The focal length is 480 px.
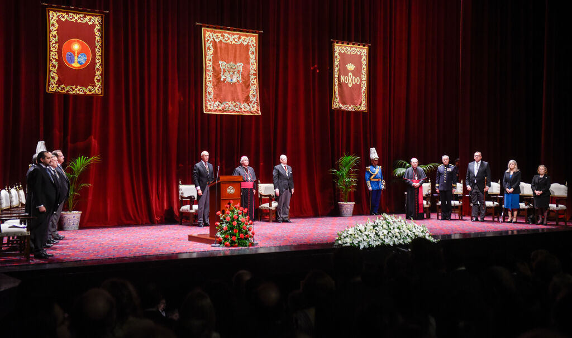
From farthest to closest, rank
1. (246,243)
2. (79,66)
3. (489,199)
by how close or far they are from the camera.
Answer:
(489,199), (79,66), (246,243)

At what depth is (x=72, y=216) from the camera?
843 centimetres

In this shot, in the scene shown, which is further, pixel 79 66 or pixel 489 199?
pixel 489 199

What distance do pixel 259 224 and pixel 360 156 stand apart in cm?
367

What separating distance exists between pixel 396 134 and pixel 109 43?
7298 millimetres

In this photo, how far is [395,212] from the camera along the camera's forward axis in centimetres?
1245

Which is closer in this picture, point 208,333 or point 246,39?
point 208,333

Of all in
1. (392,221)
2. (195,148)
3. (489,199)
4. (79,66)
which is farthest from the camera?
(489,199)

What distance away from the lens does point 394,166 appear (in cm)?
1242

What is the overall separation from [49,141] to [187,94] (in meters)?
2.82

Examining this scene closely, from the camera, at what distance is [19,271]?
3293mm

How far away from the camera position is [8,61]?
8422mm

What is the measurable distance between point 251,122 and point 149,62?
2506 mm

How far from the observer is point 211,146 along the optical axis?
402 inches

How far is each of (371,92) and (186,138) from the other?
16.3ft

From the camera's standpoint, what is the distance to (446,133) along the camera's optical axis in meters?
13.3

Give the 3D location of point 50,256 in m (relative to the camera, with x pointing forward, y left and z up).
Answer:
(5.60, 2.76, -1.03)

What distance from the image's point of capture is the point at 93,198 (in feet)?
30.1

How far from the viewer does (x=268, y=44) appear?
429 inches

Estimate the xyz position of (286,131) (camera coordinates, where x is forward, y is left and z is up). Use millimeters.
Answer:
(11148, -20, 868)

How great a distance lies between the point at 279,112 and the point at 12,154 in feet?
17.8

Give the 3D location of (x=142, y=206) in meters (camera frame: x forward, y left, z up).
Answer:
(9.62, 2.90, -0.75)

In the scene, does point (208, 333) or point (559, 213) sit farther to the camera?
point (559, 213)
